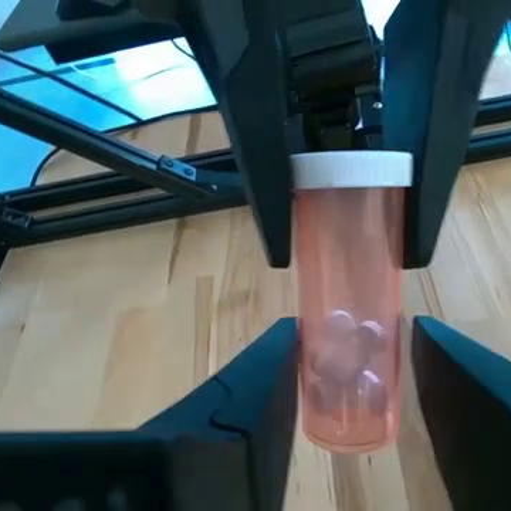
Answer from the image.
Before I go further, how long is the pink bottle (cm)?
6.5 cm.

